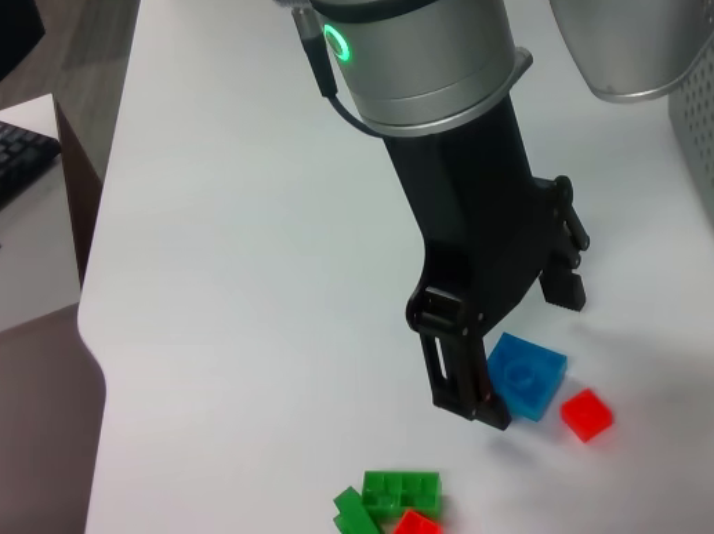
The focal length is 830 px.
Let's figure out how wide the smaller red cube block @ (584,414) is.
about 1.8 cm

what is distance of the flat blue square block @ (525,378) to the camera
about 36.9 cm

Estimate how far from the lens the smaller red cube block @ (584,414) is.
about 35.3 cm

